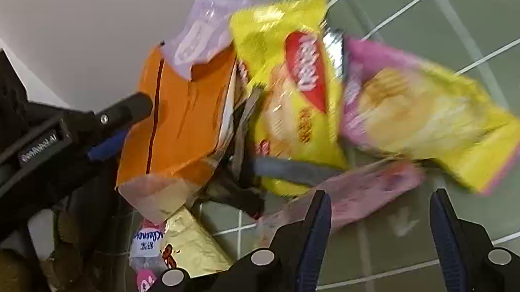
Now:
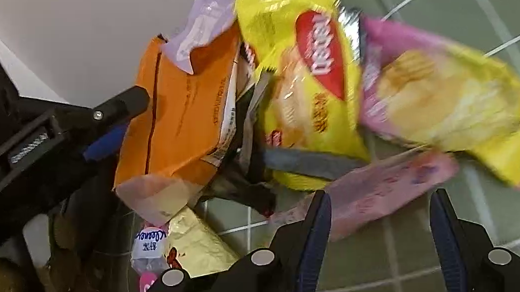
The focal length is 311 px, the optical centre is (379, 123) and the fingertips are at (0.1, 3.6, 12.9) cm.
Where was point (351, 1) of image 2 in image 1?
[335, 22]
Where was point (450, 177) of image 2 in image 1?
[417, 185]
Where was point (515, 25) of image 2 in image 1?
[485, 44]
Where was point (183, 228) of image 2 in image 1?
[179, 227]
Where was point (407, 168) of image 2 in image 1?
[379, 176]
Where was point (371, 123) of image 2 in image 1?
[350, 135]
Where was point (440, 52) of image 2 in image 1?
[414, 70]
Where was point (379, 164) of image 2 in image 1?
[356, 172]
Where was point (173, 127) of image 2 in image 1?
[174, 130]
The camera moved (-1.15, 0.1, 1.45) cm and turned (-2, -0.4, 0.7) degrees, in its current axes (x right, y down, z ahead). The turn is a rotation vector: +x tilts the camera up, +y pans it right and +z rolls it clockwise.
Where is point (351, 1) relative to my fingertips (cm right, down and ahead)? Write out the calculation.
Match in image 1: (335, 22)
Lens distortion: small
Corrected for the turn = (335, 22) rotated by (2, 0.4, -0.7) degrees = (335, 11)
Disparity in x = 335 - 351 = -16 px
Pixels from centre = 335 - 379 = -44 px
Depth = (focal length * move right - pixels from centre * move ahead) / disparity = (311 * (-1.15) - (-44) * 1.45) / (-16) = (-357.65 - (-63.8)) / (-16) = -293.85 / (-16) = 18.4 cm
Right of the camera ≈ -1.8 cm
Down from the camera ≈ -7.7 cm
Offset = (right, down, depth) - fingertips = (-1.8, -7.7, 18.4) - (0.1, 3.6, 12.9) = (-1.9, -11.3, 5.5) cm
Would the fingertips close on that exact spot? no
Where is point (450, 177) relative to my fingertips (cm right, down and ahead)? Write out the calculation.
Match in image 1: (417, 185)
Lens distortion: small
Corrected for the turn = (417, 185) rotated by (2, 0.4, -0.7) degrees = (420, 173)
Disparity in x = 420 - 450 = -30 px
Pixels from centre = 420 - 379 = 41 px
Depth = (focal length * move right - pixels from centre * move ahead) / disparity = (311 * (-1.15) - 41 * 1.45) / (-30) = (-357.65 - 59.45) / (-30) = -417.1 / (-30) = 13.9 cm
Right of the camera = (x - centre x) * depth / focal length = (450 - 379) * 13.9 / 311 = 3.2 cm
Down from the camera = (y - centre y) * depth / focal length = (177 - 123) * 13.9 / 311 = 2.4 cm
Offset = (right, down, depth) - fingertips = (3.2, 2.4, 13.9) - (0.1, 3.6, 12.9) = (3.1, -1.2, 1.0) cm
Would the fingertips close on that exact spot? maybe
